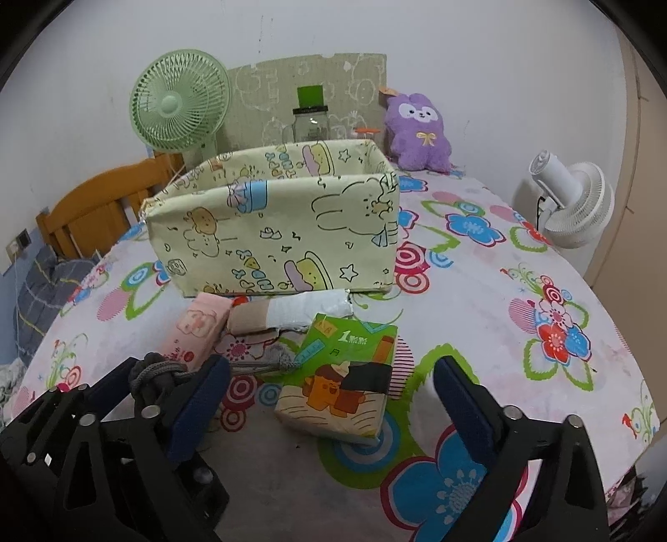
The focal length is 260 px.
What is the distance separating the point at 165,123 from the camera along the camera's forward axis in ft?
1.074

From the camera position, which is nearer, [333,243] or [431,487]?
[431,487]

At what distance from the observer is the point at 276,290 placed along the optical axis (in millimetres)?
208

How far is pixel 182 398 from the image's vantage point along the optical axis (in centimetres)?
7.6

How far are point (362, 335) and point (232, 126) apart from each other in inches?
25.80

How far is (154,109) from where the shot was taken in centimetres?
30.4

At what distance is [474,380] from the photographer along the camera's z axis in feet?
0.461

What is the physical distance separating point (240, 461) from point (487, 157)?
83.7cm

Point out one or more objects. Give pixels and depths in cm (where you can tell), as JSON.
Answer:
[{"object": "purple plush", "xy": [417, 133], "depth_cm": 44.9}, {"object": "green fan", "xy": [179, 112], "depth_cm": 32.2}, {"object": "pink tissue pack", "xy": [200, 329], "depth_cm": 17.8}, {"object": "white fan", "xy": [575, 204]}, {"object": "yellow cartoon fabric bin", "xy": [271, 237], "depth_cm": 17.5}, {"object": "green tissue pack", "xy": [342, 384], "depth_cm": 12.4}]

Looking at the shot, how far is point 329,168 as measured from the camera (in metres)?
0.276

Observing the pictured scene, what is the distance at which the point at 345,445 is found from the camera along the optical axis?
0.395 feet

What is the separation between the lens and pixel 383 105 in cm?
51.6

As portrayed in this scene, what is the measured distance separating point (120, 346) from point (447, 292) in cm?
30.5

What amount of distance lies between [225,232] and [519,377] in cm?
23.3

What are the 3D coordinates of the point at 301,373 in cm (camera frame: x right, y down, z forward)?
(-1.6, 4.6, 13.0)

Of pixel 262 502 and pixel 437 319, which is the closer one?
pixel 262 502

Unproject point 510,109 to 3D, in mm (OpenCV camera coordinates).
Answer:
(512, -507, 469)

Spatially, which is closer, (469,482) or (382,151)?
(469,482)
